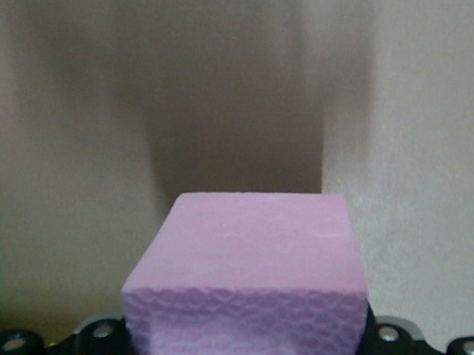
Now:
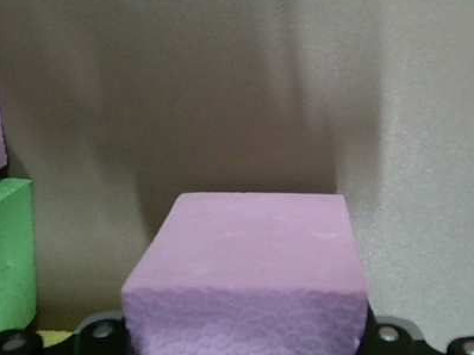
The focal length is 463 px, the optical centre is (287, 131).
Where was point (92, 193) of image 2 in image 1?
[48, 225]
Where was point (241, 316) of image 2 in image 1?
moved
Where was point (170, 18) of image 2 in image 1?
[117, 83]
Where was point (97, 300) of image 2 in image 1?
[50, 315]
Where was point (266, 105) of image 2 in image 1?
[197, 158]
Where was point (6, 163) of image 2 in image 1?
out of view
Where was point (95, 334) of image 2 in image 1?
on the gripper
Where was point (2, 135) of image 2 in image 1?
out of view
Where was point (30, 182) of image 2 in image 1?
out of view
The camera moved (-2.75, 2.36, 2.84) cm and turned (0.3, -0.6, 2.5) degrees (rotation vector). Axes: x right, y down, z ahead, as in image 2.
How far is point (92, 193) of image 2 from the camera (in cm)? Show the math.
Same point in image 1: (48, 225)
Lens distortion: small
With the camera's turn undone = (48, 225) rotated by (-0.3, 0.6, -2.5) degrees = (58, 237)
Disparity in y = 237 - 193 = 44 px
Pixels from centre = 237 - 131 = 106 px
Depth = (focal length * move down - pixels from centre * move ahead) / disparity = (463 * 2.36 - 106 * 2.84) / 44 = (1092.68 - 301.04) / 44 = 791.64 / 44 = 18.0 cm
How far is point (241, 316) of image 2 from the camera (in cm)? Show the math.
Same point in image 1: it moved, so can't triangulate
Depth ≈ 11.6 cm
